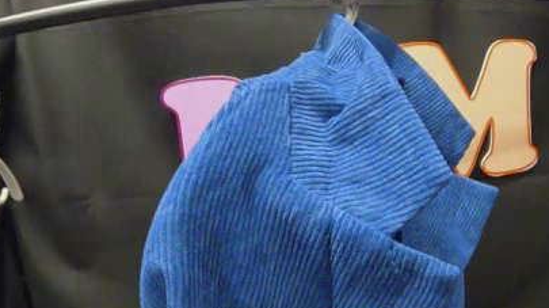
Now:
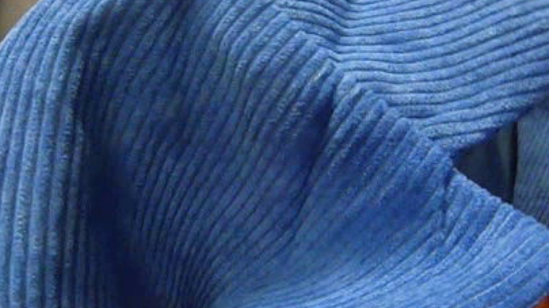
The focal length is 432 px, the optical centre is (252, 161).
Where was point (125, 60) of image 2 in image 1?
[214, 205]
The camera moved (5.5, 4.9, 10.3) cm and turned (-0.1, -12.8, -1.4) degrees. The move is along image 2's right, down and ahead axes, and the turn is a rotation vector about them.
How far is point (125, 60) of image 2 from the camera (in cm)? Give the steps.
Match in image 1: (214, 205)
Lens distortion: too large to triangulate
Estimated depth: about 9.4 cm
